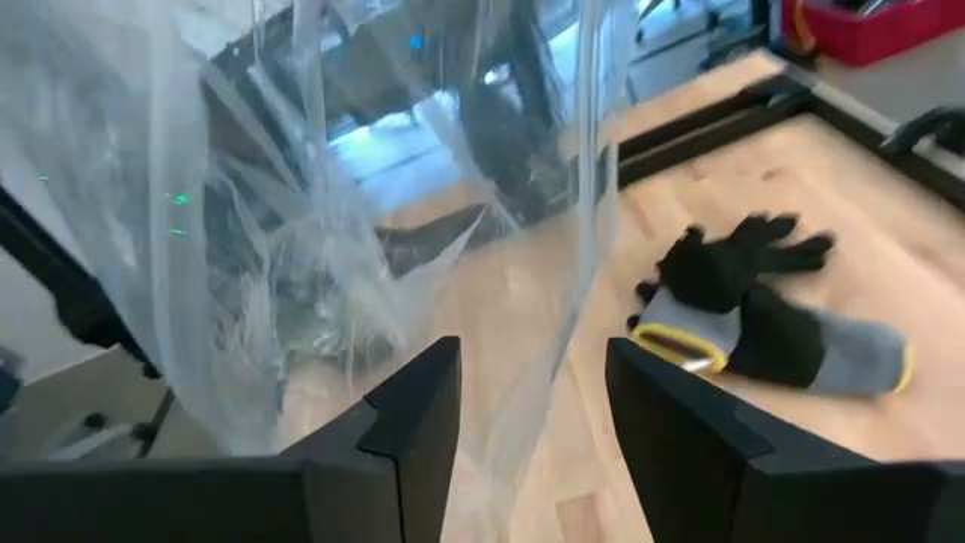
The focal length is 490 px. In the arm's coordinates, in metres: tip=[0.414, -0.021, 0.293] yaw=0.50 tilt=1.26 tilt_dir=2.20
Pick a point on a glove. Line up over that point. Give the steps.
Glove: at (762, 320)
Going straight down, the gripper lands: below the picture
Error right in the picture ≈ 0.119 m
Error up in the picture ≈ 0.198 m
Picture right, in the arm's axes = (cos(yaw), sin(yaw)) = (cos(0.50), sin(0.50)) = (0.878, 0.479)
Picture up, in the arm's axes = (-sin(yaw), cos(yaw)) = (-0.479, 0.878)
Move = error right × picture right + error up × picture up = 0.119 × (0.878, 0.479) + 0.198 × (-0.479, 0.878) = (0.010, 0.231) m
Target = tip + move = (0.414, -0.021) + (0.010, 0.231) = (0.424, 0.210) m
Length of the move = √(0.010² + 0.231²) = 0.231 m
Lined up already (within 0.02 m)? 0.231 ≥ 0.02, so no
